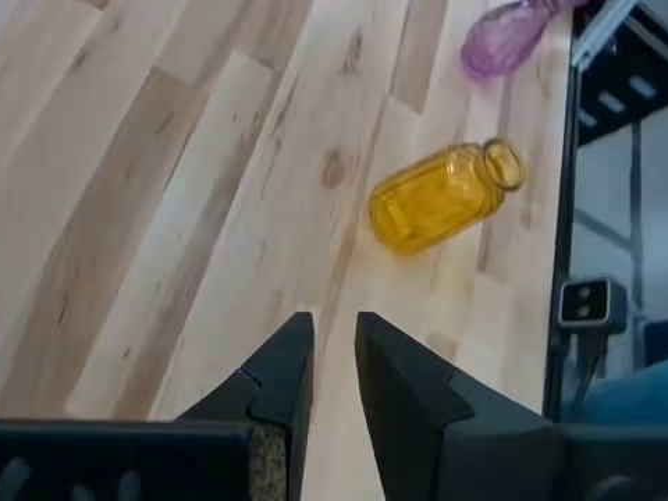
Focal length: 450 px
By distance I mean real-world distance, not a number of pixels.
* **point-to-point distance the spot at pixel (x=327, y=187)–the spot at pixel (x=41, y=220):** 19.9 cm
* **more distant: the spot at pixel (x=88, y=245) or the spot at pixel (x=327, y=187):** the spot at pixel (x=327, y=187)
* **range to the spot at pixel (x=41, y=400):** 23.0 cm
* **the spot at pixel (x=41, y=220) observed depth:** 25.1 cm
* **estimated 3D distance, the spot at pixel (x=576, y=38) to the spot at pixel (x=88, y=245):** 62.8 cm
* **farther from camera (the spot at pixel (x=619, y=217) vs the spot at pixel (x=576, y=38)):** the spot at pixel (x=619, y=217)
